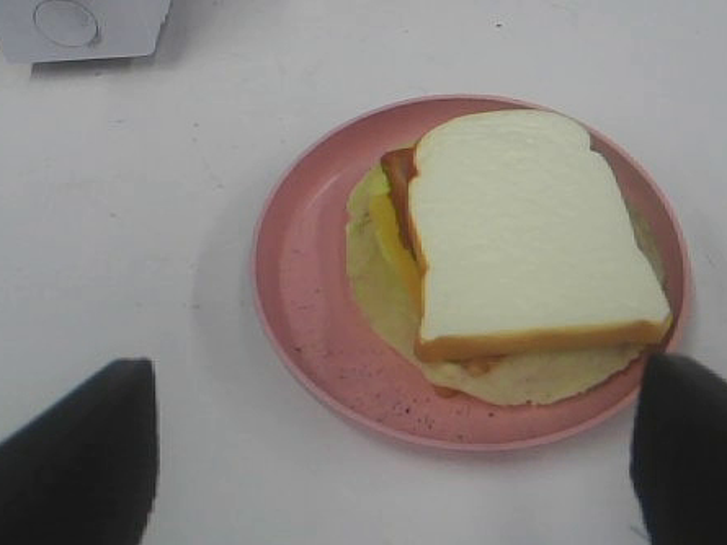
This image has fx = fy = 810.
If I'm looking through this camera, how far away is the spot at (353, 186), in centimetres?
roughly 44.7 cm
If I'm looking through this camera, how far away is the spot at (642, 240), in centimetres?
roughly 40.0 cm
If I'm looking through this camera, how far away is the spot at (615, 491), in centimetres?
roughly 35.7 cm
If I'm looking through this camera, how far away is the spot at (678, 518), in centimetres?
roughly 10.8 cm
If I'm looking through this camera, how far away is the spot at (347, 444), in centimetres?
roughly 37.7 cm
If I'm looking through this camera, how far away is the spot at (507, 464), in centimetres?
roughly 36.6 cm
Calculate the distance from the spot at (678, 518) to the spot at (615, 491). Use centimetres.
roughly 26.6 cm
Can you measure the spot at (353, 186) to the spot at (642, 240), in centimetres?
roughly 15.5 cm
